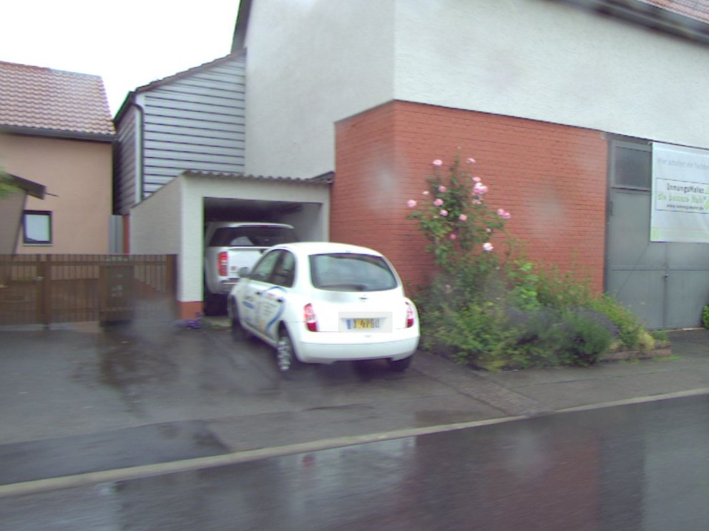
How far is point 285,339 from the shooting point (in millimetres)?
7056

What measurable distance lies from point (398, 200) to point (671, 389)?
467 cm

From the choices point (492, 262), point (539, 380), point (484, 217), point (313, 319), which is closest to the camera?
point (313, 319)

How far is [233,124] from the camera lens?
54.6 feet

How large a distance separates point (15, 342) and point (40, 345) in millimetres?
817

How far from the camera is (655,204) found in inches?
481

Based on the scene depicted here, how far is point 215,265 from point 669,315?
935cm

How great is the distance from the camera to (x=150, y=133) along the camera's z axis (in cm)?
1575

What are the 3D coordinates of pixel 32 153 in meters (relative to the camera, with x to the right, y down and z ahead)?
(-8.89, -3.00, 17.85)

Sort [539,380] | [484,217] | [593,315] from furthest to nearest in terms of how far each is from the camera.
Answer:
[484,217]
[593,315]
[539,380]

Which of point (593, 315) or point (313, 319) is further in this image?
point (593, 315)

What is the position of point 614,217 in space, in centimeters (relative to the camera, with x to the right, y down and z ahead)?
(510, -90, 1167)

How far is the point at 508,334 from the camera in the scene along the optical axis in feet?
26.6

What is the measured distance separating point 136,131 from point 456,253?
30.8 ft

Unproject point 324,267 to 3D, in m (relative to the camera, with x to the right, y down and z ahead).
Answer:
(-0.34, 0.02, 7.26)

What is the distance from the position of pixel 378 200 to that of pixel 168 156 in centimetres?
805

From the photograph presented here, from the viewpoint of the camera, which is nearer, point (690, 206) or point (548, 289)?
point (548, 289)

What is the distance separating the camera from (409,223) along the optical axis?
9.72m

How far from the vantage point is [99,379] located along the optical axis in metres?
10.4

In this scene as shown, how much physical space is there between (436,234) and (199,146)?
29.8ft

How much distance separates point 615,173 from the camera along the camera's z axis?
11.7 metres

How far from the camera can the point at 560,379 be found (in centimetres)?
772
